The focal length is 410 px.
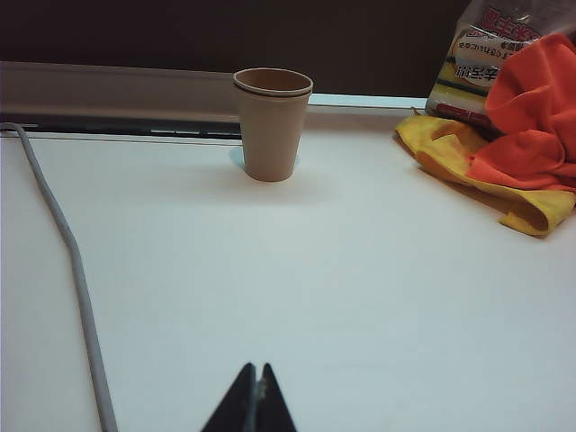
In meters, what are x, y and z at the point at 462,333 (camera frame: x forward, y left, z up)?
(0.279, -0.115, -0.081)

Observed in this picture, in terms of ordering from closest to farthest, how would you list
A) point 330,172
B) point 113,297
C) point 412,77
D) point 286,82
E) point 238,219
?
point 113,297 < point 238,219 < point 286,82 < point 330,172 < point 412,77

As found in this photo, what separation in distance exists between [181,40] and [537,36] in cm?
44.5

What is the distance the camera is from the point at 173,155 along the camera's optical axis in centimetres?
46.2

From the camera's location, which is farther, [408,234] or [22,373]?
[408,234]

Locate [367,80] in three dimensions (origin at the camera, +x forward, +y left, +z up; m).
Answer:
(0.610, -0.111, 0.200)

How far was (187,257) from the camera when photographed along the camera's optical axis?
1.054ft

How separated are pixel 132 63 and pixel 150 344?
44.8cm

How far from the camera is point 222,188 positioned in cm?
41.2

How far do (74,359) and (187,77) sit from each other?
410 mm

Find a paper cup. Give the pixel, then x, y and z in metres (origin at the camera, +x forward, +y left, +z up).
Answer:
(271, 125), at (0.390, 0.021, 0.085)

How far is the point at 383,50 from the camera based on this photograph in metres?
0.585

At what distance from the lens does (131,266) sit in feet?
1.013

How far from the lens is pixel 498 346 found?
27.2 cm

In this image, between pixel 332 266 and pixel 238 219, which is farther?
pixel 238 219

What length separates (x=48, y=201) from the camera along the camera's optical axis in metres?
0.367

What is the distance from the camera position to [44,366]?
0.236 metres

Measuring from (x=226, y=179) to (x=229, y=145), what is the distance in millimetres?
85
